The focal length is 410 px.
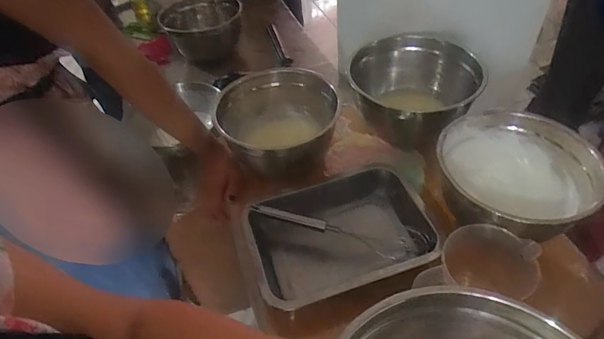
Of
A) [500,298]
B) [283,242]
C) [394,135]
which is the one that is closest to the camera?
[500,298]

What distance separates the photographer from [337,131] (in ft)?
2.618

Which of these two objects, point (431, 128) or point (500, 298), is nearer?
point (500, 298)

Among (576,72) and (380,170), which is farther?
(576,72)

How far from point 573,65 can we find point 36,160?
1645 mm

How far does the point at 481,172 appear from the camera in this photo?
0.647 meters

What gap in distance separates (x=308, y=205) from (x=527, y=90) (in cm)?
183.2

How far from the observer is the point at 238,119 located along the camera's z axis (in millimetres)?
800

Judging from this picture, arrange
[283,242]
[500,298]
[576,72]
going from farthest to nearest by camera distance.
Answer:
[576,72]
[283,242]
[500,298]

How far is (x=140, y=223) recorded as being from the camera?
983 millimetres

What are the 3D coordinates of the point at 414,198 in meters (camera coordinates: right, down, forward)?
(0.172, 0.045, 0.625)

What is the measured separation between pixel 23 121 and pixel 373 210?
0.738 m

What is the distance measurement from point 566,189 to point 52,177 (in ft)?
3.352

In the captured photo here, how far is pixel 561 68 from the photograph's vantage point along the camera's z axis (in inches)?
56.20

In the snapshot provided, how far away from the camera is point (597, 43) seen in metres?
1.325

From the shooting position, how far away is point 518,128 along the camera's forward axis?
0.630 meters

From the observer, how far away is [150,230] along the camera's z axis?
0.997m

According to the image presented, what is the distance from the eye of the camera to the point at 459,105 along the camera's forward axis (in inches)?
24.80

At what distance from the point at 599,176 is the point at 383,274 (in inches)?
11.87

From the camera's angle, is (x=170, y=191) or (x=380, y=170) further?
(x=170, y=191)

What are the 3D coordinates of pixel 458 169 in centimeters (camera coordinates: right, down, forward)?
(23.3, 0.0, 60.8)

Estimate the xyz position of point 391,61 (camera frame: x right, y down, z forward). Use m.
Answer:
(0.178, -0.215, 0.810)

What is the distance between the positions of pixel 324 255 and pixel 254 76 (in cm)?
35.1
